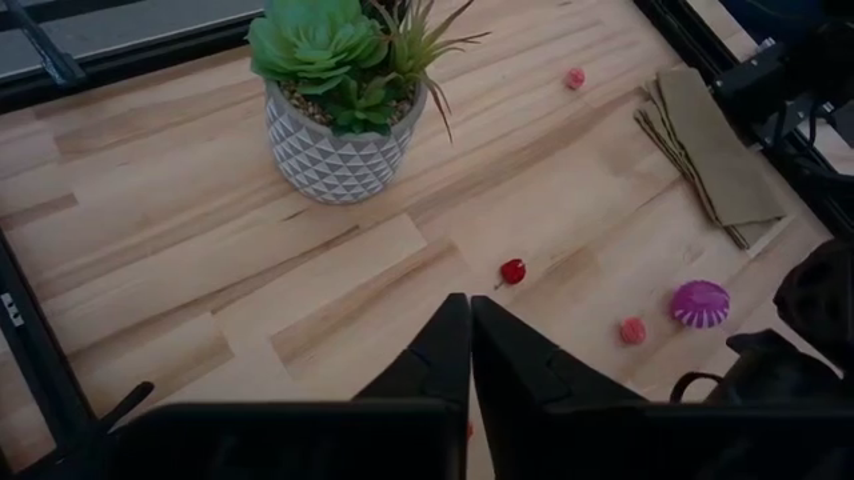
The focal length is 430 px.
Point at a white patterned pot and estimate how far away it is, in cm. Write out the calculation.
Position in the image: (339, 168)
Edge pixels: (271, 140), (406, 146)
Apparent size = √((406 - 271)² + (146 - 140)²) = 135 px
True size ≈ 11.6 cm
Depth = focal length × true size / apparent size = 430 × 11.6 / 135 = 36.9 cm
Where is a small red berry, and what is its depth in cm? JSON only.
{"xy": [574, 80], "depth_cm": 58.0}
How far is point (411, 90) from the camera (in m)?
0.347
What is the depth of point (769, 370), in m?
0.237
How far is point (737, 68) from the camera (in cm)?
65.1
